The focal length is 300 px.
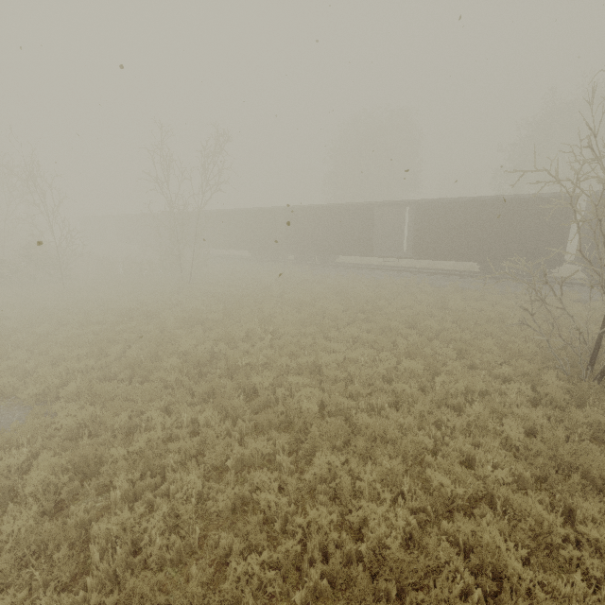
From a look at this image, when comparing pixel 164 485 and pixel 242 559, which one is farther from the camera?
pixel 164 485

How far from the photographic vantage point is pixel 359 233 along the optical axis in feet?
72.7

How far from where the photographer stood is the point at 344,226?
74.4ft

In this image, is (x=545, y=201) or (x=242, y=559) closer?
(x=242, y=559)

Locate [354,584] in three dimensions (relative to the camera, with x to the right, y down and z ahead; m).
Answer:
(0.63, 3.46, 3.71)

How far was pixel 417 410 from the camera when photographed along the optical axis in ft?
22.0

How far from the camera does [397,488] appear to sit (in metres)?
5.20

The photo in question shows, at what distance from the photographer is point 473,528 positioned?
4.55 metres

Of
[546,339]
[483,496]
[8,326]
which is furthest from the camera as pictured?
[8,326]

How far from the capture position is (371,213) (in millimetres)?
21312

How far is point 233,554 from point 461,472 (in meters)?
3.67

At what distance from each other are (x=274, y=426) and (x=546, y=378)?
7338mm

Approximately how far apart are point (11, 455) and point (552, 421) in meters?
11.2

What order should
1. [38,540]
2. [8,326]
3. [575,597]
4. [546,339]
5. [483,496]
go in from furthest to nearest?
[8,326] → [546,339] → [483,496] → [38,540] → [575,597]

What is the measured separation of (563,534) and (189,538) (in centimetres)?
538

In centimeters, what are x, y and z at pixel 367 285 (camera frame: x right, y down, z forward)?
(411, -111, 1920)

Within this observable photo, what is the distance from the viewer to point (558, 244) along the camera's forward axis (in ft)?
53.3

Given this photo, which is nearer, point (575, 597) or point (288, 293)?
point (575, 597)

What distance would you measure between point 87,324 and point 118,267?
19.0 metres

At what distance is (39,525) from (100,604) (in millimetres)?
1591

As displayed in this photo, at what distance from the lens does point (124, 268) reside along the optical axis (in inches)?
969

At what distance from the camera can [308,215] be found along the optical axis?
79.1ft
